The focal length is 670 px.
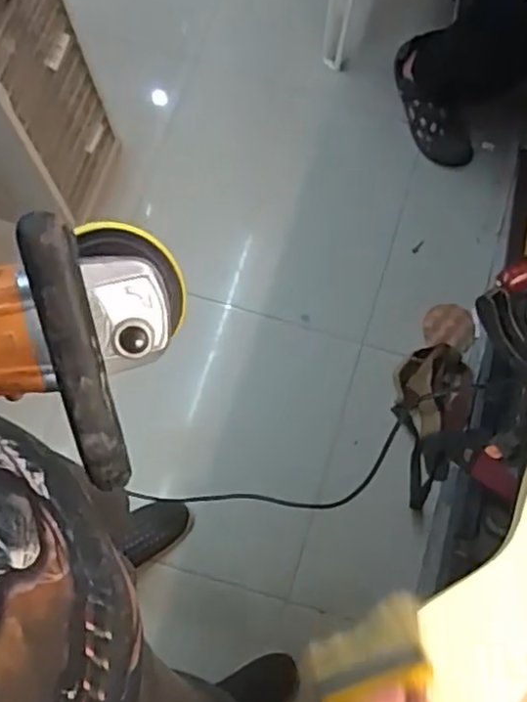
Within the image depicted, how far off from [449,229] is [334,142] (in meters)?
0.505

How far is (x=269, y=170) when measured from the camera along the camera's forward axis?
226.3cm

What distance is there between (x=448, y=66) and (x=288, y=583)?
1203mm

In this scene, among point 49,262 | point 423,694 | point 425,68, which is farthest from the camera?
point 425,68

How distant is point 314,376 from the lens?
160.9cm

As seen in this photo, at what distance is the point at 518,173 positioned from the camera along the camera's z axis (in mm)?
1684

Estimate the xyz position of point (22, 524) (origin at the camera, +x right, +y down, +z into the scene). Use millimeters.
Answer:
(-117, 88, 333)

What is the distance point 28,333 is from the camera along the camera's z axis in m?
0.476

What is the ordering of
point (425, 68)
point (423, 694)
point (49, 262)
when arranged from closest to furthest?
1. point (49, 262)
2. point (423, 694)
3. point (425, 68)

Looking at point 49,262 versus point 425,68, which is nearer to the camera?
point 49,262

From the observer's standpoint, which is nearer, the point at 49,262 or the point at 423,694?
the point at 49,262

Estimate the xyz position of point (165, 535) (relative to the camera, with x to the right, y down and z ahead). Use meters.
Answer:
(-0.201, 0.394, 1.386)

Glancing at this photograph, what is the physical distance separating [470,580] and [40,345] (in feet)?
1.414

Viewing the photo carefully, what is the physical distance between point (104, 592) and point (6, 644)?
4.20 inches

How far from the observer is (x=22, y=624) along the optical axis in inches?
11.68

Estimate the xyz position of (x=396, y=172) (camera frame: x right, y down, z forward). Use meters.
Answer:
(0.372, -0.465, 1.907)

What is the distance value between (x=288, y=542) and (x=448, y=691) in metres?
0.831

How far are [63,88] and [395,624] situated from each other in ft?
4.226

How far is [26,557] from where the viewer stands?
32.1 cm

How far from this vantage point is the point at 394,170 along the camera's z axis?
1.913 meters

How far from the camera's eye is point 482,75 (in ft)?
5.079

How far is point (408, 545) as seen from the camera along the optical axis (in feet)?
4.363
